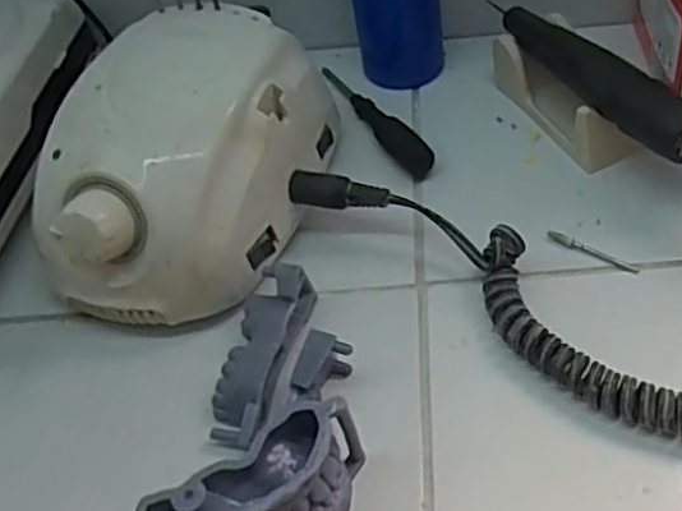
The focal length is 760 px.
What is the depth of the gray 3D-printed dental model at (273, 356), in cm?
30.5
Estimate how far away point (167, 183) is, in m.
0.309
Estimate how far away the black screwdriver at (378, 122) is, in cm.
42.7
